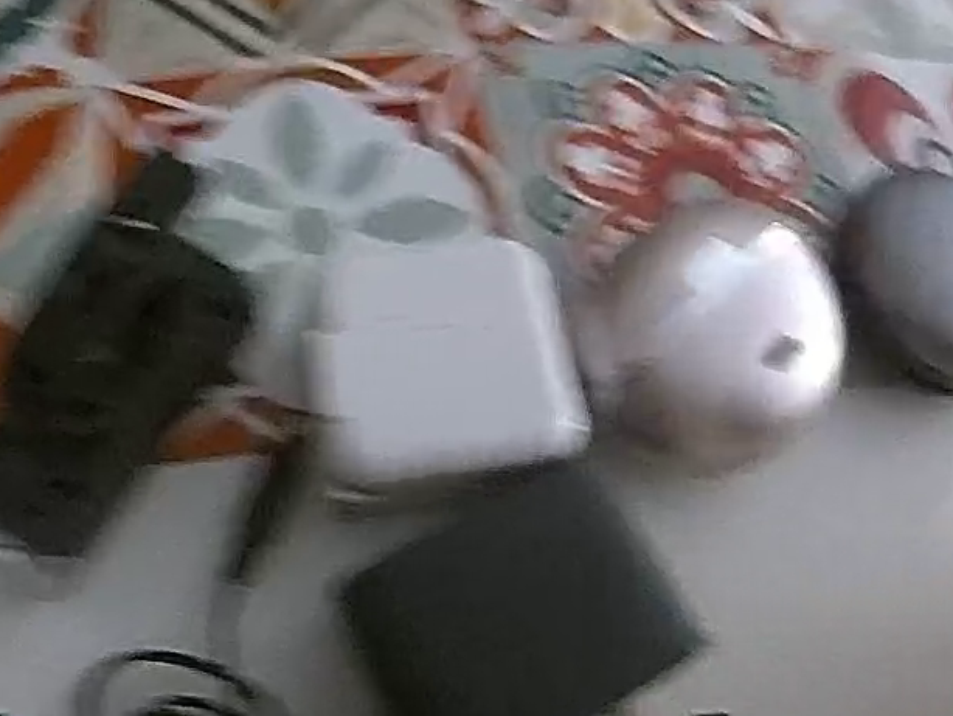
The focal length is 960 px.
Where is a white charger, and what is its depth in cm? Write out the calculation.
Location: (453, 368)
Endpoints: (308, 372), (566, 332)
Span in the image = √((566 − 308)² + (372 − 332)²) = 261 px
Real span ≈ 4.7 cm
Depth = focal length × real span / span in the image = 960 × 4.7 / 261 = 17.3 cm
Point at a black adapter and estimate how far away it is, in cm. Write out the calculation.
Location: (516, 632)
Endpoints: (373, 698), (639, 535)
Span in the image = √((639 − 373)² + (698 − 535)²) = 312 px
Real span ≈ 5.2 cm
Depth = focal length × real span / span in the image = 960 × 5.2 / 312 = 16.0 cm
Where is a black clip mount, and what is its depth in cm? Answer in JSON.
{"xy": [112, 384], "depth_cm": 16.4}
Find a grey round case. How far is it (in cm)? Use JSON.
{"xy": [950, 291], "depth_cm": 17.5}
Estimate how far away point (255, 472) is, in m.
0.186
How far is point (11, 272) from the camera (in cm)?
19.8
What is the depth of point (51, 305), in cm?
16.0
